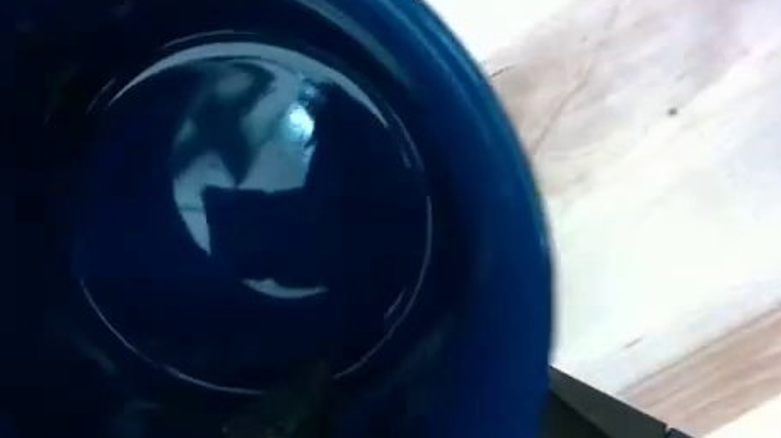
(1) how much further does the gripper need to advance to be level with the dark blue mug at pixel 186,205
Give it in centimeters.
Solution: approximately 4.2 cm
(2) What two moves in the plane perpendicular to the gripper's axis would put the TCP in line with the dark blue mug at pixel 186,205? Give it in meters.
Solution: left: 0.058 m; up: 0.028 m
